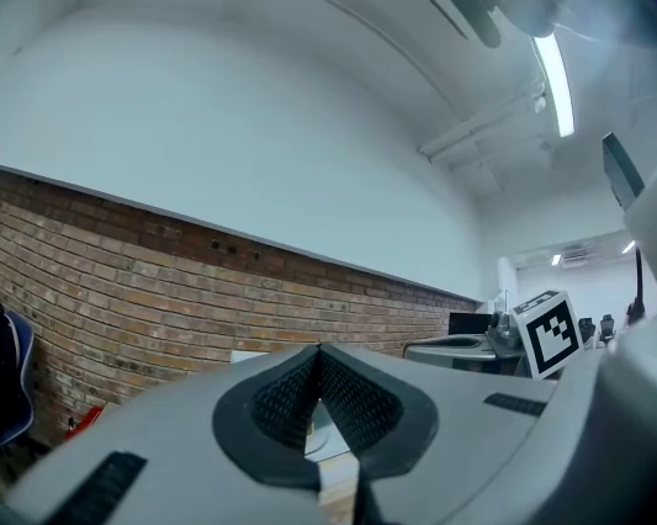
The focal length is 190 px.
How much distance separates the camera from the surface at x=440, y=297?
about 181 cm
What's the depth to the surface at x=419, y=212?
about 149 cm
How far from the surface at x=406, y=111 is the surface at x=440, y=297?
about 201 cm
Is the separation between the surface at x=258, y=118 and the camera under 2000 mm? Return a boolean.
true
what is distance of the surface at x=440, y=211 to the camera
about 178 cm
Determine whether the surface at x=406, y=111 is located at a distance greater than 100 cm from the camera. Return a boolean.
true
